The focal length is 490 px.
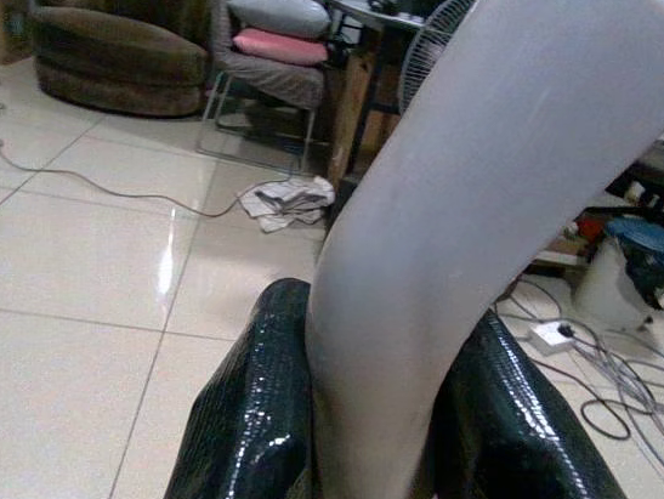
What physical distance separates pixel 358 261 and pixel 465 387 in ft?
0.067

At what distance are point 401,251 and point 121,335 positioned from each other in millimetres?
1024

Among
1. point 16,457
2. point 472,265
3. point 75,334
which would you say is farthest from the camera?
point 75,334

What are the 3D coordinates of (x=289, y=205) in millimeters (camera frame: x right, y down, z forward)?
(-132, -134, 1513)

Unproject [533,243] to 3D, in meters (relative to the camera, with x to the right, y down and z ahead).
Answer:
(0.024, -0.001, 0.059)

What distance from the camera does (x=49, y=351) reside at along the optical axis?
0.899m

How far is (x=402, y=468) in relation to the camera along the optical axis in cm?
6.7

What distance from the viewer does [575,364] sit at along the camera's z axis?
1247 millimetres

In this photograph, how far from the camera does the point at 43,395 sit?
824 mm

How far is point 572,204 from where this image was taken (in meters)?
0.061

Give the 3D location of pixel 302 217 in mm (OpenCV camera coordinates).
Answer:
(-93, -99, 1549)

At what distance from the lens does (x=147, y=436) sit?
80.8cm

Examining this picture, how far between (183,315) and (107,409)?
0.276m

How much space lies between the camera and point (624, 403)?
116.1 cm

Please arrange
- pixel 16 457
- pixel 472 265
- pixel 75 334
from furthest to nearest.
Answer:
pixel 75 334, pixel 16 457, pixel 472 265

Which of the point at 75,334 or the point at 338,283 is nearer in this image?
the point at 338,283

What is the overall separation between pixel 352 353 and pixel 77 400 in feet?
3.016

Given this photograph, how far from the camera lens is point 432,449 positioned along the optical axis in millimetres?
67

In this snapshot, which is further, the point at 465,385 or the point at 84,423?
the point at 84,423

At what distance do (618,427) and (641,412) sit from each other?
110mm

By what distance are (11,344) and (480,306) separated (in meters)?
1.046

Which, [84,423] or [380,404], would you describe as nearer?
[380,404]

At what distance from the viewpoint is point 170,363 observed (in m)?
0.943
